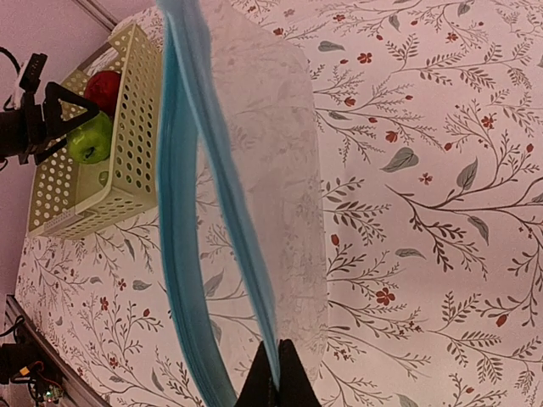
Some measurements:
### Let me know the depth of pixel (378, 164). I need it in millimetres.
Relative to the camera, pixel (378, 164) sits at a depth of 237mm.

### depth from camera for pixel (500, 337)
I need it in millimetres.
Along the camera's viewing axis, pixel (500, 337) is 160mm out.

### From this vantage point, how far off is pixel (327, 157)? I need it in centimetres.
In this image, the depth of pixel (327, 157) is roughly 25.7cm.

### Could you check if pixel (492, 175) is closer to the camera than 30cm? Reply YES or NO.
YES

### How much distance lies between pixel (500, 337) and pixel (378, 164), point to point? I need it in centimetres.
The segment joining pixel (500, 337) and pixel (378, 164) has a length of 18.1cm.

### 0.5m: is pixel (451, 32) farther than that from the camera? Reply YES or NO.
NO

